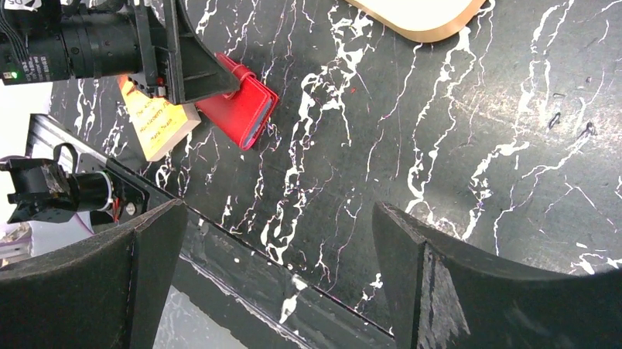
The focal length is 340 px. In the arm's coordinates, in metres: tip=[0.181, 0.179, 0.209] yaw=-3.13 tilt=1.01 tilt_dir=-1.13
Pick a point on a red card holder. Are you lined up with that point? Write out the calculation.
Red card holder: pixel (237, 110)
Going straight down, the gripper lands at: (398, 186)
Offset right in the image ≈ -0.173 m
Offset up in the image ≈ 0.084 m
Image right, in the arm's axes = (cos(yaw), sin(yaw)) = (cos(-3.13), sin(-3.13)) = (-1.000, -0.012)
Image up, in the arm's axes = (-sin(yaw), cos(yaw)) = (0.012, -1.000)
Move = offset right · image right + offset up · image up = -0.173 · (-1.000, -0.012) + 0.084 · (0.012, -1.000) = (0.174, -0.082) m
Goal = tip + move = (0.181, 0.179) + (0.174, -0.082) = (0.355, 0.097) m
Distance to move = √(0.174² + (-0.082)²) = 0.192 m
Lined up (within 0.02 m)? 0.192 ≥ 0.02, so no
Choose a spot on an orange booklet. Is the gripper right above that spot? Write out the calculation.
Orange booklet: pixel (165, 121)
Going straight down, the gripper lands at: (398, 186)
Offset right in the image ≈ -0.305 m
Offset up in the image ≈ 0.082 m
Image right, in the arm's axes = (cos(yaw), sin(yaw)) = (cos(-3.13), sin(-3.13)) = (-1.000, -0.012)
Image up, in the arm's axes = (-sin(yaw), cos(yaw)) = (0.012, -1.000)
Move = offset right · image right + offset up · image up = -0.305 · (-1.000, -0.012) + 0.082 · (0.012, -1.000) = (0.306, -0.078) m
Goal = tip + move = (0.181, 0.179) + (0.306, -0.078) = (0.487, 0.101) m
Distance to move = √(0.306² + (-0.078)²) = 0.316 m
Lined up (within 0.02 m)? 0.316 ≥ 0.02, so no
